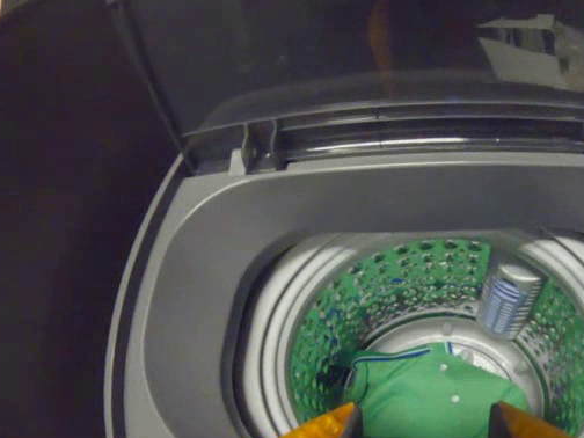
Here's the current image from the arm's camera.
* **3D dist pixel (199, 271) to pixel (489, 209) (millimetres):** 193
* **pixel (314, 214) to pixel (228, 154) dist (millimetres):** 82
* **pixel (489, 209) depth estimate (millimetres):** 206
